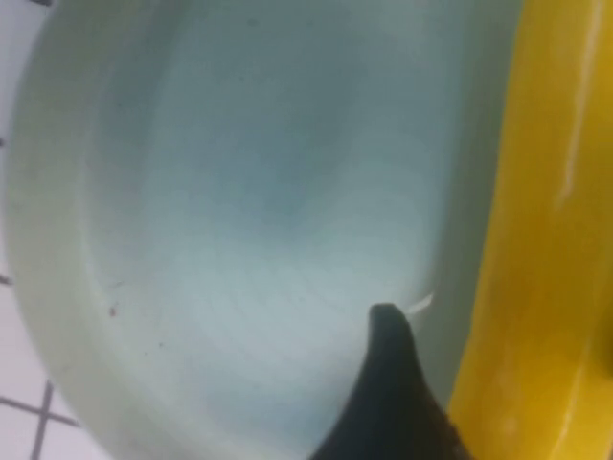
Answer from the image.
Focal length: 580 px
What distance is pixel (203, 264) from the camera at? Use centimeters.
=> Around 17.7 cm.
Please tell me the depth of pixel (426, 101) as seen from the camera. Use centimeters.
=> Around 16.3 cm.
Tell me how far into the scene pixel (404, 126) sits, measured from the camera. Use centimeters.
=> Looks like 16.5 cm.
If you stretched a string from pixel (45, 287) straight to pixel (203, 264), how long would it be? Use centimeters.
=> About 5.1 cm apart.
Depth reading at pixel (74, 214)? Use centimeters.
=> Approximately 16.9 cm.
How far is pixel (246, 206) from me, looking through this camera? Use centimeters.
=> About 17.3 cm.
